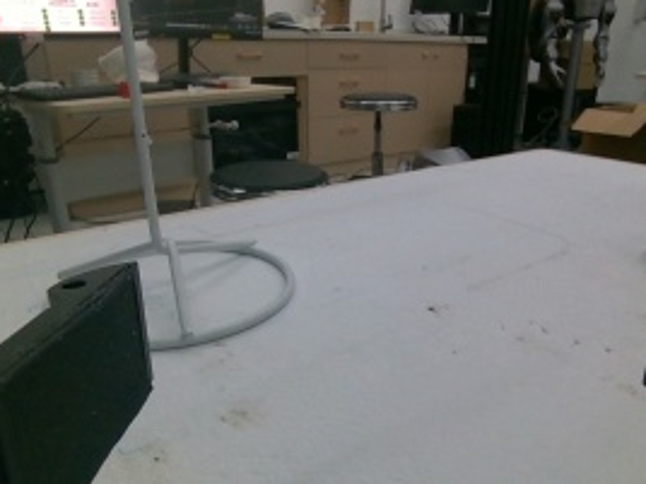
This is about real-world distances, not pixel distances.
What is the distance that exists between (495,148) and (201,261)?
1.474m

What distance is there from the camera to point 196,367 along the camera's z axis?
239 mm

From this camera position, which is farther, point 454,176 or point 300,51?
point 300,51

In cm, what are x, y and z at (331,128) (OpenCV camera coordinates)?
(5.3, -65.1, 303.7)

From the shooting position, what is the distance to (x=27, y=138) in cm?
218.0

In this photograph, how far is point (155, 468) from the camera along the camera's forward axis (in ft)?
0.594

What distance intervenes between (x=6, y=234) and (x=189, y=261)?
218.9cm

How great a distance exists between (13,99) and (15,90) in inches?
1.06

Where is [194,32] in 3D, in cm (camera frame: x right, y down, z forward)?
(-45.0, -73.6, 187.4)

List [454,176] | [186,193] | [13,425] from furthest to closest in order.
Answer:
[186,193], [454,176], [13,425]

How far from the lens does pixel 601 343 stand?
0.252 m

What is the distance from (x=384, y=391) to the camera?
22.0 centimetres

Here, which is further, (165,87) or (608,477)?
(165,87)

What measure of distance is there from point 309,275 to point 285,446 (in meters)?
0.153

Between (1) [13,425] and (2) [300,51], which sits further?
(2) [300,51]

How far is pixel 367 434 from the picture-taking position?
0.640 feet

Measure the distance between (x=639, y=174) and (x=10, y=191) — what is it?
2.366 metres

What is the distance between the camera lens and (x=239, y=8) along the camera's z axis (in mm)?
1937

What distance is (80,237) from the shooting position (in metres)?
0.401

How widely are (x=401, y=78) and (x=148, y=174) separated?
310.9 cm

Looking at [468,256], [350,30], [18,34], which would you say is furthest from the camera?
[350,30]

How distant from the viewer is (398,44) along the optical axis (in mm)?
3107

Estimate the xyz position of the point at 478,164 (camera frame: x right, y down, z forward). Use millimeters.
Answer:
(189, -93, 628)
